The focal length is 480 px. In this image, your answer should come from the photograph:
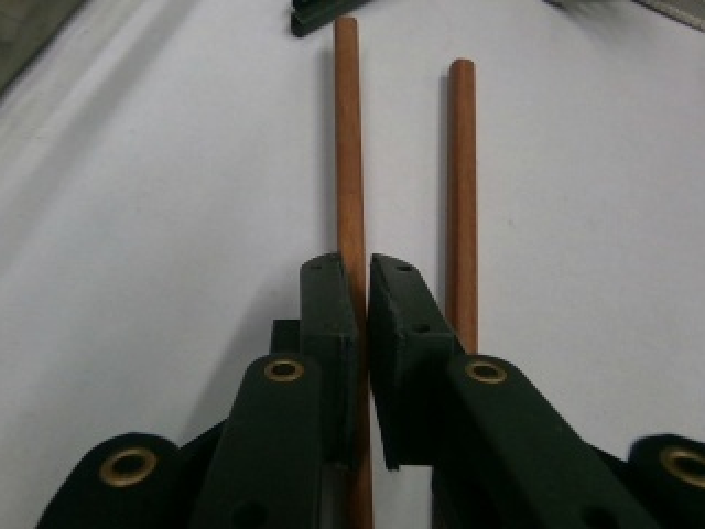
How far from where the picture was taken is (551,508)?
48mm

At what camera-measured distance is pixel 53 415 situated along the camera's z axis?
9.6 centimetres

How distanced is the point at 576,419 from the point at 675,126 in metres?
0.11

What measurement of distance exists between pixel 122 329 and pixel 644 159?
6.35 inches

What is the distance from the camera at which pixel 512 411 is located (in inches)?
2.46

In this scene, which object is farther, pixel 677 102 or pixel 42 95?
pixel 677 102

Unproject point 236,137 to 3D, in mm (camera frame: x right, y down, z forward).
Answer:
(-33, -36, 134)

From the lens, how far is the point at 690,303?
13.8 cm

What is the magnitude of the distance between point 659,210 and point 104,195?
15.9cm

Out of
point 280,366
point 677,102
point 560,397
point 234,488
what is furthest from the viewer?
point 677,102

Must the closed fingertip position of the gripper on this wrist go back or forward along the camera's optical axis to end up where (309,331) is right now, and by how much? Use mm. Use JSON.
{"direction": "back", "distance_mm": 39}

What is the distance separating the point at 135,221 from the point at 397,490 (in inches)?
3.43

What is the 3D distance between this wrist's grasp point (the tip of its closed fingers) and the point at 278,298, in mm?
18

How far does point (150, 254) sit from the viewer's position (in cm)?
11.5

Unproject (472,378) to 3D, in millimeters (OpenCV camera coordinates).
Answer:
(17, 16, 69)

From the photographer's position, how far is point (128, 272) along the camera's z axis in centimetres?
11.1

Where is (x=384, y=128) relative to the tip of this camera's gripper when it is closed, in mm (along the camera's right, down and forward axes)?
(9, -48, 31)

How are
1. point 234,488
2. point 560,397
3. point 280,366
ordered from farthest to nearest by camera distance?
point 560,397 → point 280,366 → point 234,488

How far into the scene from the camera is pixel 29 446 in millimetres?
92

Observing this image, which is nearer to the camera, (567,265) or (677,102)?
(567,265)

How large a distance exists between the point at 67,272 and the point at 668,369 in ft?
0.50

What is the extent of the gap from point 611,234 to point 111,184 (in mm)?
140

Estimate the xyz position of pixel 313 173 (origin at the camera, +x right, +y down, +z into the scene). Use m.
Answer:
(-0.011, -0.026, 0.133)

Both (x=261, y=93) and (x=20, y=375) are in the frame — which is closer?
(x=20, y=375)

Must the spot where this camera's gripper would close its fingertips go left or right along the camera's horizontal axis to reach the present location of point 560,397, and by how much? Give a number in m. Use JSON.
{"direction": "right", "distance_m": 0.050}

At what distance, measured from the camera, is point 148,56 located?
0.14 meters

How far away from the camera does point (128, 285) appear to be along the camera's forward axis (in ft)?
0.36
